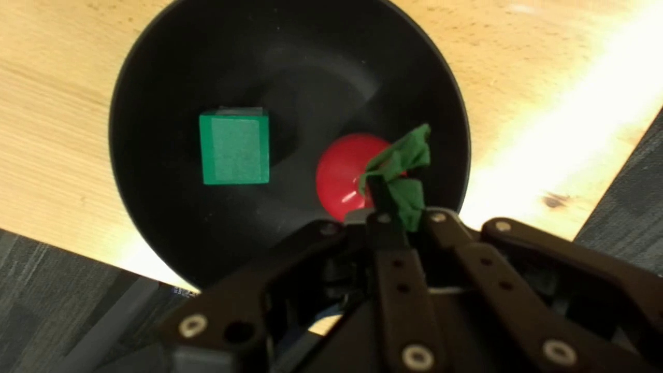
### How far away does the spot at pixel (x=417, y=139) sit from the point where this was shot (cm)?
15 centimetres

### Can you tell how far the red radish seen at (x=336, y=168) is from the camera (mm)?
203 millimetres

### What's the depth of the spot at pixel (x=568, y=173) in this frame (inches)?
9 inches

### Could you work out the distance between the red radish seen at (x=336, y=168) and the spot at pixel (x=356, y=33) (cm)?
7 centimetres

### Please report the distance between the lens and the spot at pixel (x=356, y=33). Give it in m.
0.19 metres

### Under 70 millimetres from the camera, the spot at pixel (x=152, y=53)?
no

